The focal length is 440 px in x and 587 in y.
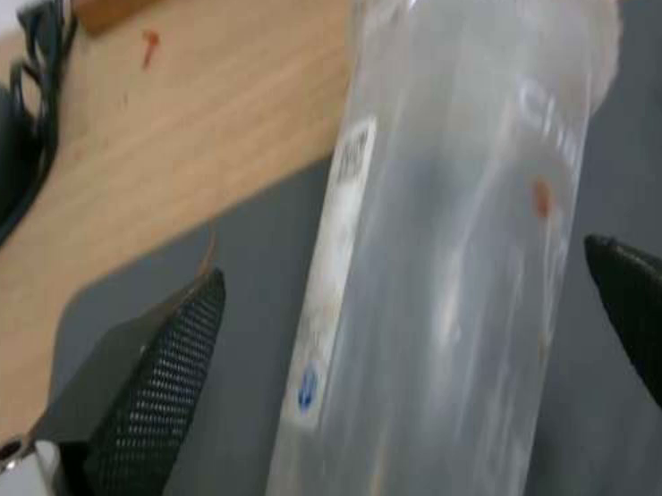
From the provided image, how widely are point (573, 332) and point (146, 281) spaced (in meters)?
0.203

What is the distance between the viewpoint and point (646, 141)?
0.175 meters

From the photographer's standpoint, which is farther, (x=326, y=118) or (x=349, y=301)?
(x=326, y=118)

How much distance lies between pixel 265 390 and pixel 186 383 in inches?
3.55

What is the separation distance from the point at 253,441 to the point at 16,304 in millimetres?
172

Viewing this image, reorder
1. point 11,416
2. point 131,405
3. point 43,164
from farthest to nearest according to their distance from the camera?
point 43,164 → point 11,416 → point 131,405

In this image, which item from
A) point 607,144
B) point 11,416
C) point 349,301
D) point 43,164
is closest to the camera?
point 349,301

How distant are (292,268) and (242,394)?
4.8cm

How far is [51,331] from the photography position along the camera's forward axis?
246mm

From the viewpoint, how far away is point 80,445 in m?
0.071

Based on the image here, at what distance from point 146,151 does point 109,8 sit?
0.129 meters

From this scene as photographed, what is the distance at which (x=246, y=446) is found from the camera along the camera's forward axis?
18.0 centimetres

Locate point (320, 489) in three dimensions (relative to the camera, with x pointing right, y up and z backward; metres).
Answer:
(-0.002, -0.048, -0.117)

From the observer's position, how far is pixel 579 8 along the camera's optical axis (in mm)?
118

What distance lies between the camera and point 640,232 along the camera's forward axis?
6.25 inches

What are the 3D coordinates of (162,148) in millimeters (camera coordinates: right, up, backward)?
(-105, 47, -282)

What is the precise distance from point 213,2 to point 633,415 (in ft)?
1.087

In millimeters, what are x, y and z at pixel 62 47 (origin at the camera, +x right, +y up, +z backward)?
(-208, 117, -352)

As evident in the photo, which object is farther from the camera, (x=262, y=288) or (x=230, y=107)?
(x=230, y=107)

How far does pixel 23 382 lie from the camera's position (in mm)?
236

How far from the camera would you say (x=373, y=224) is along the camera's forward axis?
12.6cm

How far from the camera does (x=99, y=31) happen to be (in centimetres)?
35.9
